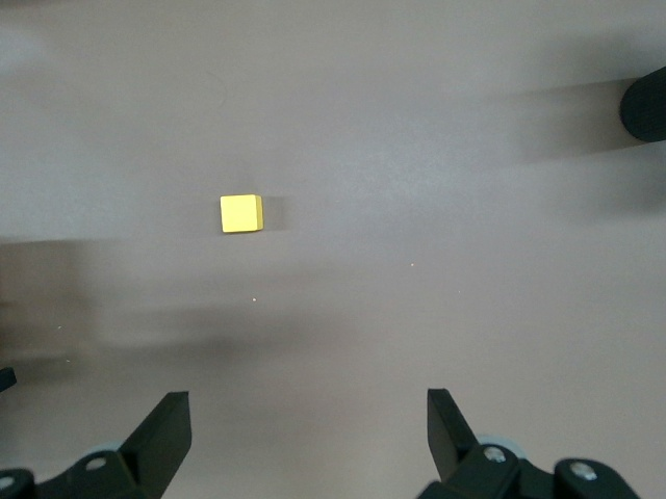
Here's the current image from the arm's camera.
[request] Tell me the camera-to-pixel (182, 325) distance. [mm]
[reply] The camera is 624 millimetres from pixel (182, 325).
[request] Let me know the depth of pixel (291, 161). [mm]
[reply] I'd say 599 millimetres.
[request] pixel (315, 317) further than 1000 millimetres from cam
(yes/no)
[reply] no
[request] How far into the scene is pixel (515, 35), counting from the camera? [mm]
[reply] Looks like 577 millimetres.
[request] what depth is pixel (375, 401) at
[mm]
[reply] 628 millimetres or so.
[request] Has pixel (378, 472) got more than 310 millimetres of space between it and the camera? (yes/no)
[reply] yes
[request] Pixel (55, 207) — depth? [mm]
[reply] It's 611 millimetres away.
